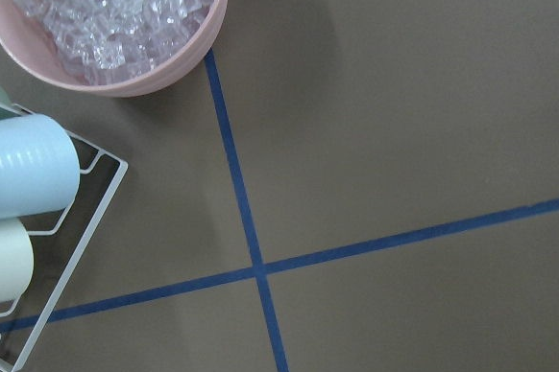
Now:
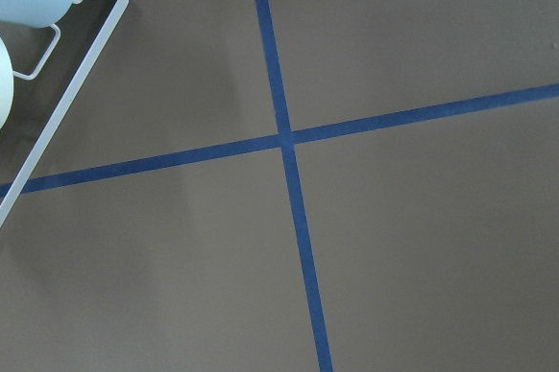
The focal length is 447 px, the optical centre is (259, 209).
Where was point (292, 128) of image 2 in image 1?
[264, 261]
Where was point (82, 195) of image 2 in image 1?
[95, 323]
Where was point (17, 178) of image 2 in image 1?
[43, 312]
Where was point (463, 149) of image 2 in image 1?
[409, 273]
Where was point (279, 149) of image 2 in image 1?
[254, 278]
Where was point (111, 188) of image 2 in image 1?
[118, 316]
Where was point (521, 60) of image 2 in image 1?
[453, 196]
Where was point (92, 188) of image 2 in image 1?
[103, 317]
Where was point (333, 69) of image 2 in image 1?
[294, 211]
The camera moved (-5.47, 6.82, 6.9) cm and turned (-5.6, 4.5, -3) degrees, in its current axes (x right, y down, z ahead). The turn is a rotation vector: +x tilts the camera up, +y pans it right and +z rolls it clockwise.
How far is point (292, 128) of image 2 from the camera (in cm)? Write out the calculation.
Match in image 1: (264, 261)
Lens distortion: small
Corrected for the turn = (264, 261) rotated by (5.6, -4.5, 3) degrees = (227, 216)
Disparity in y = 216 - 128 = 88 px
Pixels from centre = 216 - 209 = 7 px
Depth = (focal length * move down - pixels from centre * move ahead) / disparity = (447 * 6.82 - 7 * 6.9) / 88 = (3048.54 - 48.3) / 88 = 3000.24 / 88 = 34.1 cm
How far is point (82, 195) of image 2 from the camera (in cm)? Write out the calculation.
Match in image 1: (95, 323)
Lens distortion: small
Corrected for the turn = (95, 323) rotated by (5.6, -4.5, 3) degrees = (53, 271)
Disparity in y = 271 - 195 = 76 px
Pixels from centre = 271 - 209 = 62 px
Depth = (focal length * move down - pixels from centre * move ahead) / disparity = (447 * 6.82 - 62 * 6.9) / 76 = (3048.54 - 427.8) / 76 = 2620.74 / 76 = 34.5 cm
